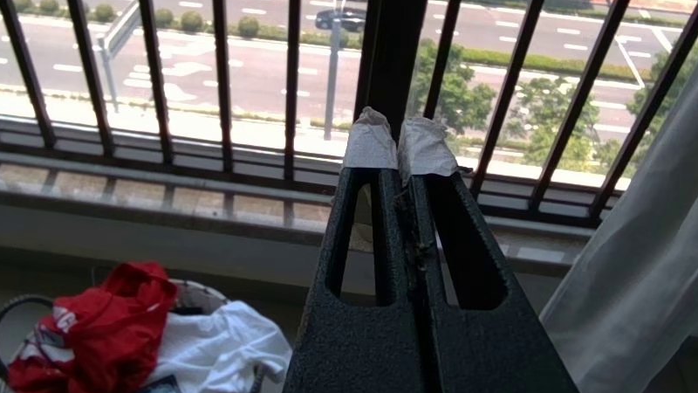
Estimate how far from the lens the white garment at (x=214, y=353) is. Roughly is fine. Answer in a sentence. As far as I can tell, the white garment at (x=214, y=353) is 87 centimetres from the camera.
Next: the point at (x=679, y=143) or the point at (x=348, y=37), which is closer to the camera? Answer in a sentence. Between the point at (x=679, y=143) and the point at (x=348, y=37), the lens is nearest to the point at (x=679, y=143).
Which is at a greater distance from the camera, the point at (x=49, y=189) or the point at (x=635, y=269)? Answer in a sentence. Of the point at (x=49, y=189) and the point at (x=635, y=269), the more distant from the viewpoint is the point at (x=49, y=189).
What depth would a depth sensor at the camera report for the point at (x=657, y=383)? Roughly is fine. Answer in a sentence. The photo places the point at (x=657, y=383) at a depth of 128 centimetres.
Give the depth of the point at (x=63, y=343) relative to the camera. Roughly is fine. Answer in a sentence. The scene depth at the point at (x=63, y=343) is 79 centimetres.
